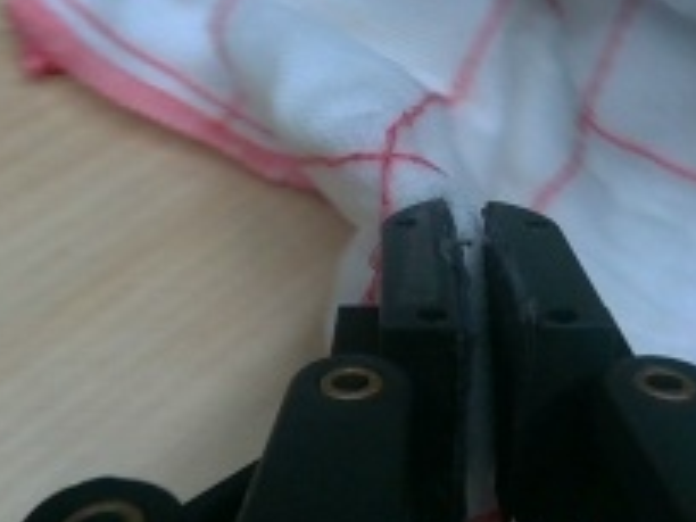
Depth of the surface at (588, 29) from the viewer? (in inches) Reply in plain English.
Seen from the camera, the surface at (588, 29) lies at a depth of 6.9 in.
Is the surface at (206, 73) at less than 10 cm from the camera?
No
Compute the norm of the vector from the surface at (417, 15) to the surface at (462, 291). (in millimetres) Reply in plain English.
The distance separating the surface at (417, 15) and the surface at (462, 291) is roughly 103 mm.
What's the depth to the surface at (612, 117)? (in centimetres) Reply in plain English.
The distance from the camera to the surface at (612, 117) is 16.4 cm.
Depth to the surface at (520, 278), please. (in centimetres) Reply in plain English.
The distance between the lens and the surface at (520, 278) is 8.4 cm.
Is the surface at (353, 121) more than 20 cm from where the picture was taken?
No
